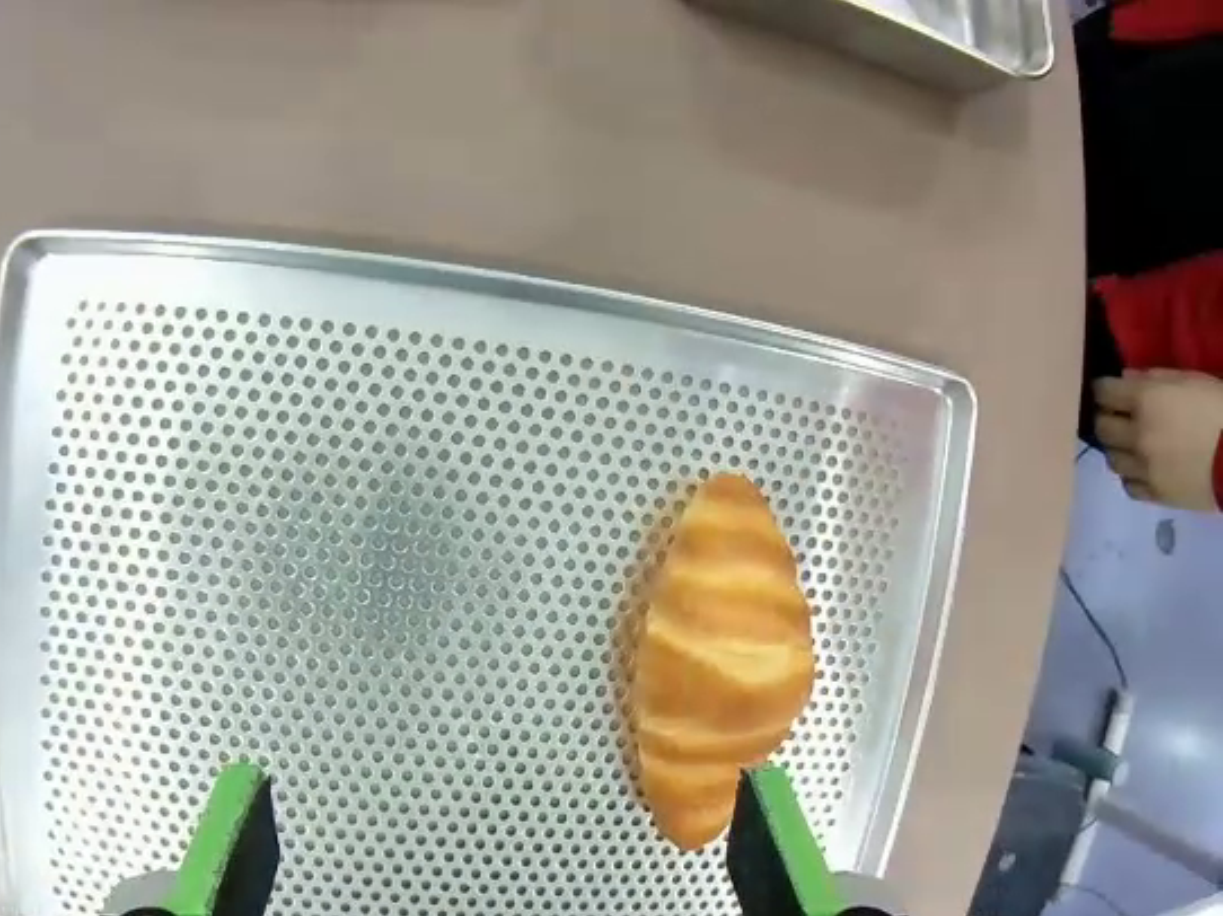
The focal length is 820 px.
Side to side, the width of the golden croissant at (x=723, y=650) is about 6.6 centimeters.
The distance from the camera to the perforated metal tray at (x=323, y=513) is 29.8 centimeters.
